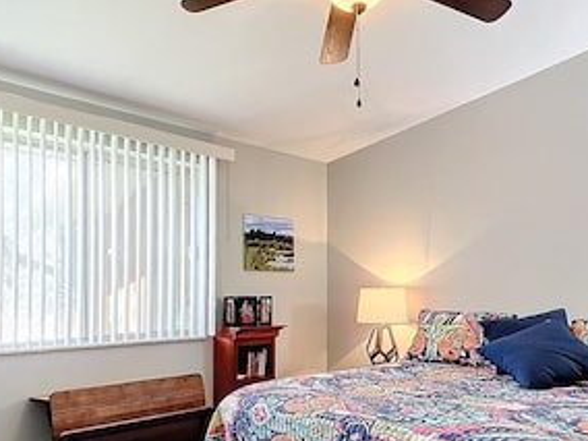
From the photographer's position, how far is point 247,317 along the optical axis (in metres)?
4.10

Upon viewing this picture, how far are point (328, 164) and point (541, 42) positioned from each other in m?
2.06

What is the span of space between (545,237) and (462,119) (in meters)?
1.08

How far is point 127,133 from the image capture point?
361 centimetres

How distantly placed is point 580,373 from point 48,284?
9.50ft

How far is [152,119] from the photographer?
3.88 metres

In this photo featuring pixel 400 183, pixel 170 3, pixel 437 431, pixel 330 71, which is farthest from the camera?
pixel 400 183

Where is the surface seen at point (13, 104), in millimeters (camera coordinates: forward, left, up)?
(3136, 1474, 584)

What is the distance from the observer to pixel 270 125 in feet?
13.8

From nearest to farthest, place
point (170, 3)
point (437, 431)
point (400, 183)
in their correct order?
1. point (437, 431)
2. point (170, 3)
3. point (400, 183)

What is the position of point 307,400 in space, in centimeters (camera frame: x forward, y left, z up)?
(227, -6, -75)

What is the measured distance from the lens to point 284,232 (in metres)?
4.64

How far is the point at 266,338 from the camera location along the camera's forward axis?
4.08m

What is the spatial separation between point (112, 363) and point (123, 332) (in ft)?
0.67

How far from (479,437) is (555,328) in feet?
5.02

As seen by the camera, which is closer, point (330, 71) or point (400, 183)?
point (330, 71)

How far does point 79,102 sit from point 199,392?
6.44 ft

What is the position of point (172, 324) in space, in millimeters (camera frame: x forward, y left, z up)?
(3842, 824, -728)

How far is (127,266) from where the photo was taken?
11.9ft

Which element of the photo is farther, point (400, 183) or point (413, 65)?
point (400, 183)

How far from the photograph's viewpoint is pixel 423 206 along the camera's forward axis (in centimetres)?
439

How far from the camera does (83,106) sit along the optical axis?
140 inches
